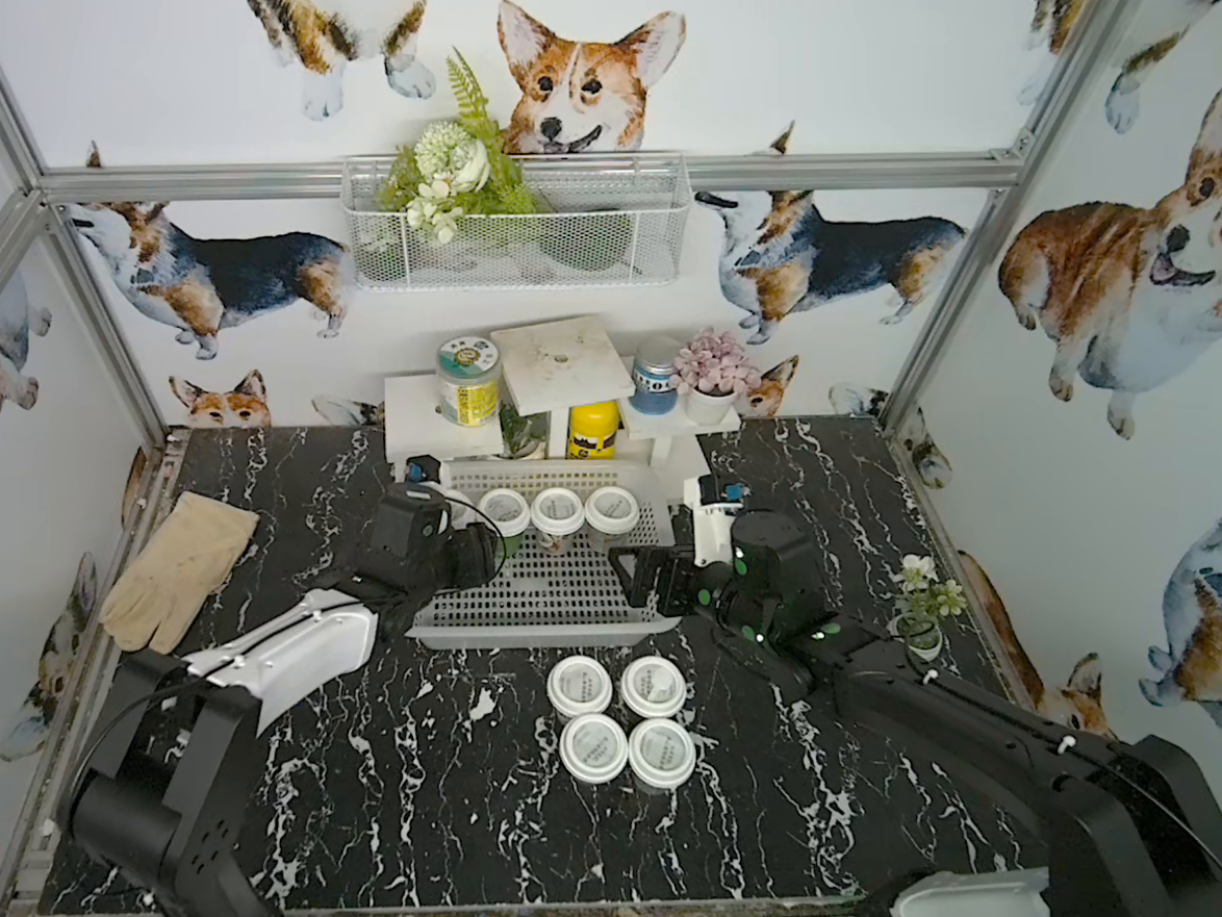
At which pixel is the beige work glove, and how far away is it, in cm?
(196, 552), 108.5 cm
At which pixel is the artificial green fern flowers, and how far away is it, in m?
(466, 167), 0.782 m
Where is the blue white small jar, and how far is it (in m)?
(655, 393), 1.000 m
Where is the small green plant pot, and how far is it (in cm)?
(524, 434), 111.9 cm
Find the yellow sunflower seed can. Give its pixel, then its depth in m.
(471, 364), 0.967 m
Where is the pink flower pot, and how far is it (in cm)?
(711, 372), 94.2 cm
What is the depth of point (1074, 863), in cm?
44.2
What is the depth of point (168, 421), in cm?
125.6
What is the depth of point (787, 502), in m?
1.147
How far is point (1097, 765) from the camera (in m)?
0.460
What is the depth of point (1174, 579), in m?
0.781
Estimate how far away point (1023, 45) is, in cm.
86.8
